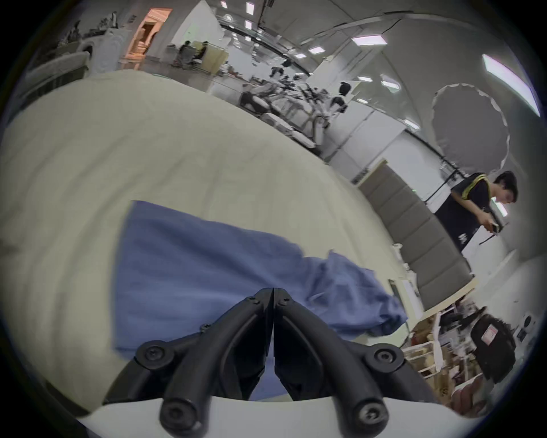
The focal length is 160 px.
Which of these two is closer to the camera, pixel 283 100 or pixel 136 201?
pixel 136 201

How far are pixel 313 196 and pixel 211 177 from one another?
0.32 m

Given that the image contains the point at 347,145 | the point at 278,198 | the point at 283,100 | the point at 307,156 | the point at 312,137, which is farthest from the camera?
the point at 283,100

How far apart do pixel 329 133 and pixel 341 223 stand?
406.6cm

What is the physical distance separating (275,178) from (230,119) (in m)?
0.36

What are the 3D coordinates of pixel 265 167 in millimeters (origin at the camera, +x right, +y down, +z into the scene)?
(-22, -139, 416)

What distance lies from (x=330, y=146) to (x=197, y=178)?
3994 mm

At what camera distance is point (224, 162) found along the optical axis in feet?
1.03

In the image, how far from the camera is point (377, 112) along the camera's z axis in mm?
2433

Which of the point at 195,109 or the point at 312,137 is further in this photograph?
the point at 312,137

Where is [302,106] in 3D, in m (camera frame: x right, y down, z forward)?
(0.668, -2.619, 3.119)

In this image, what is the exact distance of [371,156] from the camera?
2.42 m

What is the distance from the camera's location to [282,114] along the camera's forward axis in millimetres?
4219

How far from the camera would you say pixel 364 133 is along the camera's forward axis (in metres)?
2.67

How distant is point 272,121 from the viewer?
1.34 metres

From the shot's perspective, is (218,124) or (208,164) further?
(218,124)

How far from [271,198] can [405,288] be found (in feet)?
2.27

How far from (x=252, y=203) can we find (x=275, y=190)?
0.316 ft

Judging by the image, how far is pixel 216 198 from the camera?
0.780 ft

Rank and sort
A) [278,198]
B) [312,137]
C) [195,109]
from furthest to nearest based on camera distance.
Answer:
[312,137]
[195,109]
[278,198]

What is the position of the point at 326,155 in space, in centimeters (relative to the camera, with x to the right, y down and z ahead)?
(125.5, -154.2, 356.7)

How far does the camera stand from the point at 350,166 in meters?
2.84

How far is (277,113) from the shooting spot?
4.17m
